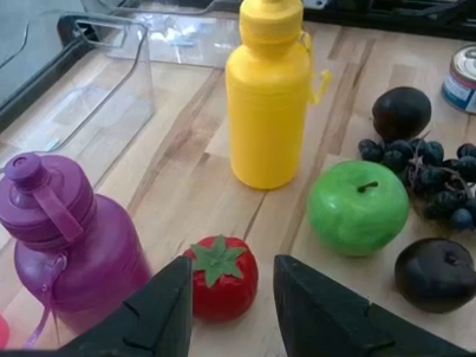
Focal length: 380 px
How far do I need to slide sideways to line up with the purple bottle at [71, 239]?
Options: 71 mm right | 71 mm left
71 mm left
State the lateral offset of the green apple at [357, 207] with respect to the gripper tips.
Options: 112 mm right | 112 mm left
112 mm right
In the approach direction, what's the distance between the fingertips and the green apple at [357, 207]?
Options: 91 mm | 183 mm
183 mm
Range to the purple bottle at [71, 239]?
Options: 180 mm | 382 mm | 1727 mm | 812 mm
180 mm
